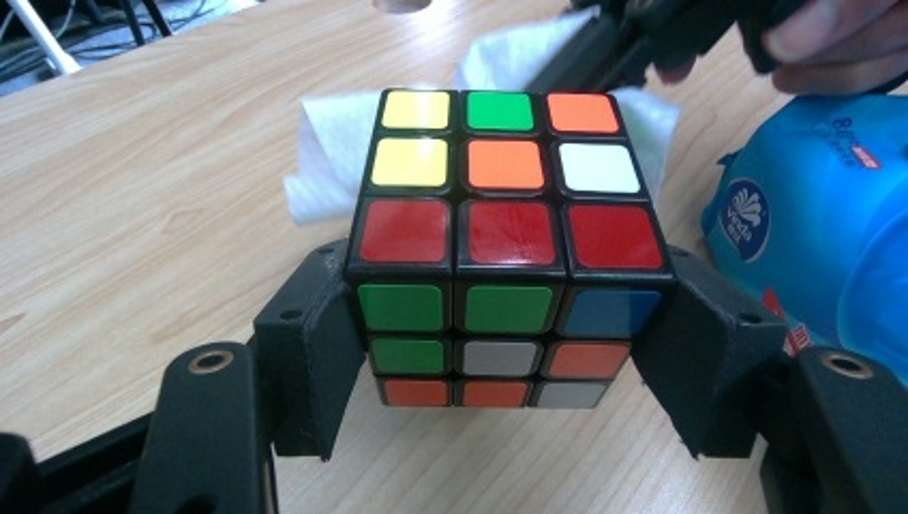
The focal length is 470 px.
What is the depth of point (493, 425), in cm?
16.7
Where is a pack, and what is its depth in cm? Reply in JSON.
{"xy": [823, 247], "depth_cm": 14.3}
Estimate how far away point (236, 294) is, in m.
0.204
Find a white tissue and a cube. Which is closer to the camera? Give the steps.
White tissue: pixel (322, 150), depth: about 14.0 cm
Cube: pixel (504, 247), depth: about 7.5 cm
Compare the depths: 7.5 < 14.0
Answer: cube
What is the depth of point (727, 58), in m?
0.321
